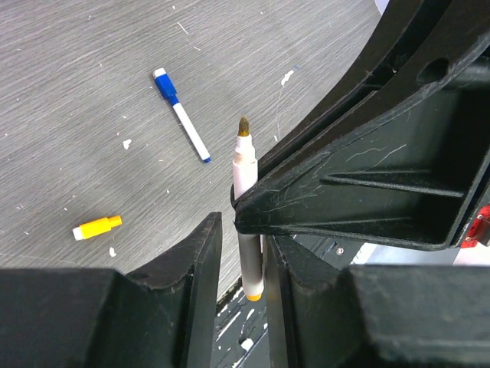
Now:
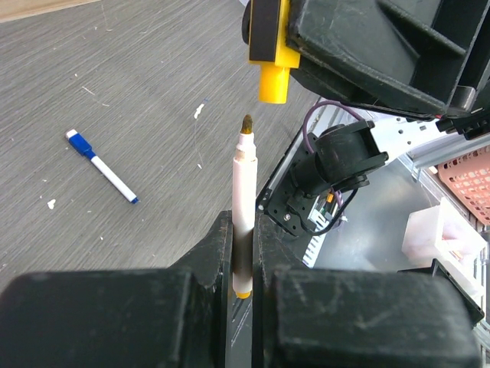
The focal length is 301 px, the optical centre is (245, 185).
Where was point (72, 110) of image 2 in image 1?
[163, 46]
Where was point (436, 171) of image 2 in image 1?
out of view
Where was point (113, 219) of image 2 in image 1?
[182, 174]
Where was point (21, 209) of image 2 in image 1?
[97, 142]
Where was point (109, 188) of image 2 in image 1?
[184, 140]
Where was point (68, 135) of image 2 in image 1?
[156, 73]
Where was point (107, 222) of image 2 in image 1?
[176, 176]
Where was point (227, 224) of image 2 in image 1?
on the gripper
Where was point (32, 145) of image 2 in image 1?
[118, 75]
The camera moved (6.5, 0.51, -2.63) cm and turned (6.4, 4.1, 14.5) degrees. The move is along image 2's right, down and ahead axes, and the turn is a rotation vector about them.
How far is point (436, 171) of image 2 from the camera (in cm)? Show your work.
Same point in image 1: out of view, so can't triangulate
Estimated depth ≈ 75.9 cm
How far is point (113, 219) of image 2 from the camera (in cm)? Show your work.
Same point in image 1: (182, 174)
Lens distortion: small
With the camera's turn undone = (182, 174) rotated by (-6.4, -4.1, -14.5) degrees = (162, 227)
Shift in x = 162 − 113 = 49 px
Pixels from centre = 162 − 245 = -83 px
Depth = (focal length × move right − pixels from centre × move ahead) ÷ shift = (301 × 6.5 − (-83) × (-2.63)) ÷ 49 = (1956.5 − 218.29) ÷ 49 = 1738.21 ÷ 49 = 35.5 cm
